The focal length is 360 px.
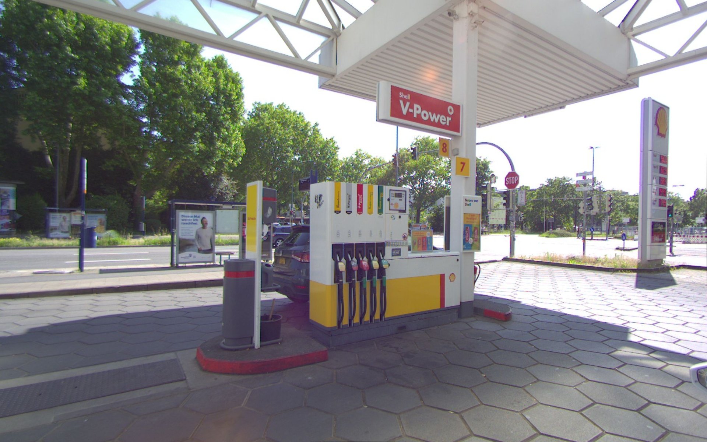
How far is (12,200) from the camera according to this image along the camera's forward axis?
30.6m

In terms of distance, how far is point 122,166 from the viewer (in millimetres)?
41064

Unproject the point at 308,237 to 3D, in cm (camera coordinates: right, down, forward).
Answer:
(-62, 17, 463)

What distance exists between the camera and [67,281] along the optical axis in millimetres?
8767

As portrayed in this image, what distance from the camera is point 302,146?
184 feet

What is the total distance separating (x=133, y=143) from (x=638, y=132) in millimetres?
37028

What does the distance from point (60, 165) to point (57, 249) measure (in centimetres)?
2173

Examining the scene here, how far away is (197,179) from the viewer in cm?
3971

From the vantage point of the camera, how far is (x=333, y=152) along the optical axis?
202 ft

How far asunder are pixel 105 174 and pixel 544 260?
44.4 meters

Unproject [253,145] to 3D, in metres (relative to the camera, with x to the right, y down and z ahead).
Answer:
(-14.49, -10.68, 51.33)

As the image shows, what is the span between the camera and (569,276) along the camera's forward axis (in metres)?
10.2

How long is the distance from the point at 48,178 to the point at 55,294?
132ft

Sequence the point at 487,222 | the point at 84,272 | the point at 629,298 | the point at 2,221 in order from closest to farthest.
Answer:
the point at 629,298, the point at 84,272, the point at 2,221, the point at 487,222

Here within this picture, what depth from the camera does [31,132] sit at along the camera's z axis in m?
29.7

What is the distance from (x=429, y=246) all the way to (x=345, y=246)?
1.74m

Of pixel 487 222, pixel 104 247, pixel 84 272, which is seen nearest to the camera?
pixel 84 272

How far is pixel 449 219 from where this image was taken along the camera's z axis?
596cm

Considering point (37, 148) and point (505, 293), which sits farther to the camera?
point (37, 148)

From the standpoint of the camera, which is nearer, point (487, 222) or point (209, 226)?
point (209, 226)

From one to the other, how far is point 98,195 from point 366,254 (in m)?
38.5

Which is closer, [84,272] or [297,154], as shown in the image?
[84,272]

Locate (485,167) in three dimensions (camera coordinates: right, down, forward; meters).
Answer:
(24.29, -10.17, 68.29)
